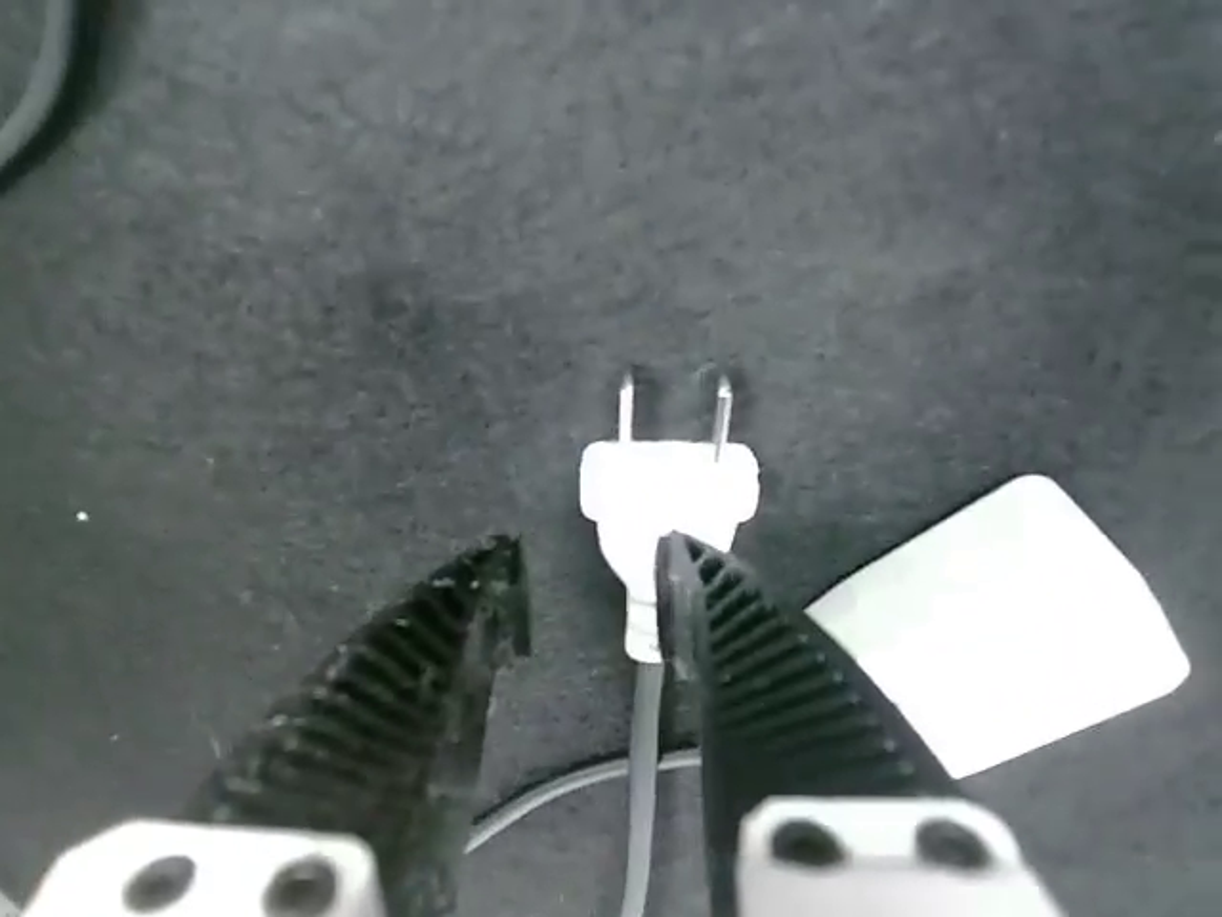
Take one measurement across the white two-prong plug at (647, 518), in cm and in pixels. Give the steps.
Real size ≈ 2.2 cm
Endpoints: (589, 518), (749, 518)
Size in the image = 749 - 589 = 160 px
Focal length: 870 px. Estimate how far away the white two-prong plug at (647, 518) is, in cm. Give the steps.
Depth = focal length × real size / size in the image = 870 × 2.2 / 160 = 12.0 cm
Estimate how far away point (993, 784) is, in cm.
14.7
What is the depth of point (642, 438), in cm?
11.5
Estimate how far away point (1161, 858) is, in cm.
15.5
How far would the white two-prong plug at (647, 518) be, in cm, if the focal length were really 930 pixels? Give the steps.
Depth = focal length × real size / size in the image = 930 × 2.2 / 160 = 12.8 cm
